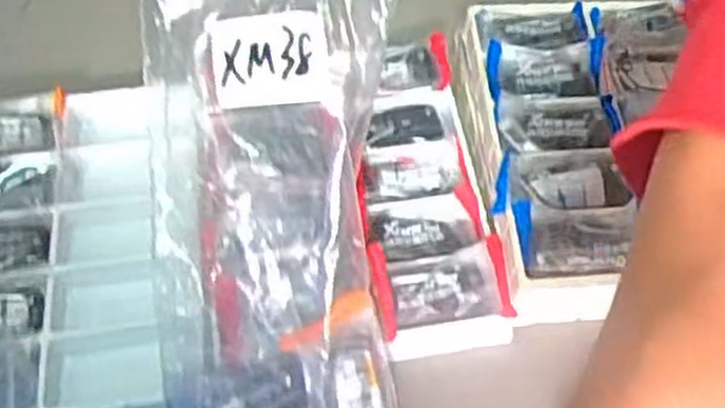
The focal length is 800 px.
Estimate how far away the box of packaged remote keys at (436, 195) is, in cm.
52.8
